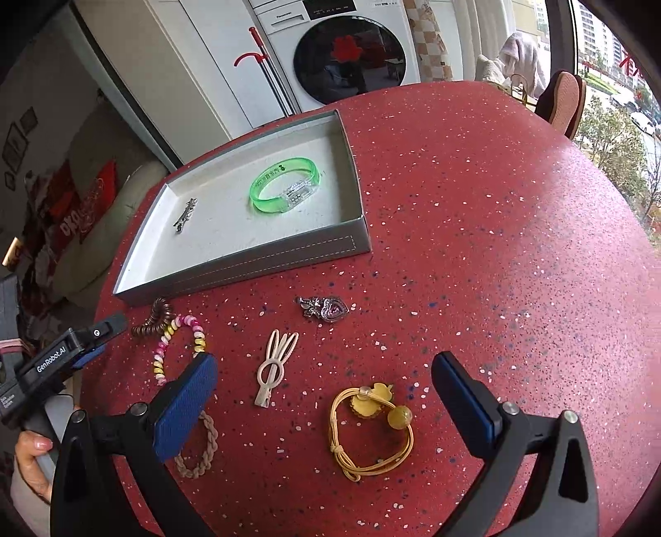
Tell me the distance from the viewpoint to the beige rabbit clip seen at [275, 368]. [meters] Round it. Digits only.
0.16
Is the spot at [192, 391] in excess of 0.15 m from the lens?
no
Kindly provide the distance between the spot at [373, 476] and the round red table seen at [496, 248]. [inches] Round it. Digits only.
7
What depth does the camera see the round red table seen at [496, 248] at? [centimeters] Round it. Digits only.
16
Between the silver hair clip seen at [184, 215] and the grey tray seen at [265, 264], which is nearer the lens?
grey tray
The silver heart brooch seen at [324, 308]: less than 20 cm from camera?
yes
